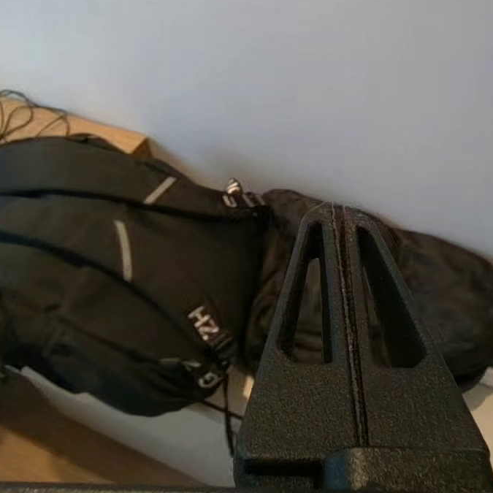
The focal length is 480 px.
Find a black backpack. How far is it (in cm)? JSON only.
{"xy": [88, 256], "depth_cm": 53.4}
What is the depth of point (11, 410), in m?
1.162
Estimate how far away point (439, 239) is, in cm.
72.8
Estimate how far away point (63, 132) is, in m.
0.844
